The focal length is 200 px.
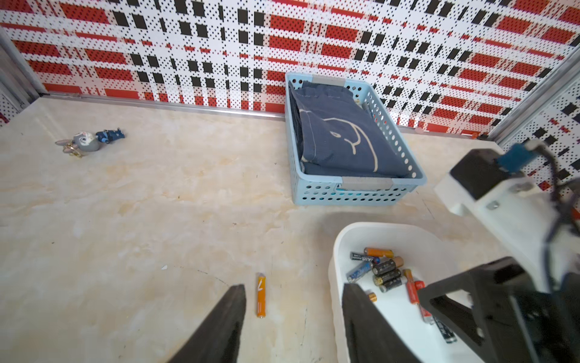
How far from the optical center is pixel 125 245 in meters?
0.27

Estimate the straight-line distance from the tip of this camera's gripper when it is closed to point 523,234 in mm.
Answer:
154

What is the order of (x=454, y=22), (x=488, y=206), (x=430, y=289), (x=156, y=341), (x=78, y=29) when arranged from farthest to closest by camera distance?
(x=454, y=22) > (x=78, y=29) > (x=156, y=341) > (x=430, y=289) > (x=488, y=206)

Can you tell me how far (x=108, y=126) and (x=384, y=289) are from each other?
54.7 centimetres

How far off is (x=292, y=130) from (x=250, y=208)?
139mm

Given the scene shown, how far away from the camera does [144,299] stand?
0.784 feet

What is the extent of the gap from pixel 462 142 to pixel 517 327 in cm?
59.7

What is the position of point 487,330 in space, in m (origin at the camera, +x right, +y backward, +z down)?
(0.120, -0.125, 0.087)

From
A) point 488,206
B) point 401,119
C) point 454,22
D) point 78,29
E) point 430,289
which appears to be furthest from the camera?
point 401,119

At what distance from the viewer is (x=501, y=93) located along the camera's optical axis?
548mm

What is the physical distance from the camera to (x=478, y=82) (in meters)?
0.53

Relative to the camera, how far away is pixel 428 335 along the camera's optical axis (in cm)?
26.3

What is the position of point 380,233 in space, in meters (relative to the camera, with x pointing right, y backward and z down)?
(0.123, -0.288, 0.071)

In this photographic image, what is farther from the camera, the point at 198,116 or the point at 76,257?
the point at 198,116

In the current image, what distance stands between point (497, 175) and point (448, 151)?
1.529 feet

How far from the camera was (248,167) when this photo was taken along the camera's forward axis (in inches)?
15.26

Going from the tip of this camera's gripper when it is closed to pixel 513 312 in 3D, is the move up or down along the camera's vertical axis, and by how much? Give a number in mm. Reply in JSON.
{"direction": "down", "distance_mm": 20}

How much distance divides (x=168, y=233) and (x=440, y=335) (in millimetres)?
388

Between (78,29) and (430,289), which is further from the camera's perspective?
(78,29)

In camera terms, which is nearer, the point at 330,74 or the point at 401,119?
the point at 330,74

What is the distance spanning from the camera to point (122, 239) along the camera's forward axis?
0.27 meters

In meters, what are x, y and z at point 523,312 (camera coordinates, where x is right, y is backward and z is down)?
(0.129, -0.114, 0.070)

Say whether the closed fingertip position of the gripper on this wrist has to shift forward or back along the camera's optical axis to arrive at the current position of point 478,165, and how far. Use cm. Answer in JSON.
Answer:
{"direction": "forward", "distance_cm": 5.9}

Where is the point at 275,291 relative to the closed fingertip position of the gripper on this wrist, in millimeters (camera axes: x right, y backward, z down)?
(-23, -171, 87)

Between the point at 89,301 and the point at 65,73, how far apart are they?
47.1 cm

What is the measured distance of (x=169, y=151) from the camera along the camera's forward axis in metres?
0.38

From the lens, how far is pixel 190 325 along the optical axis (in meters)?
0.23
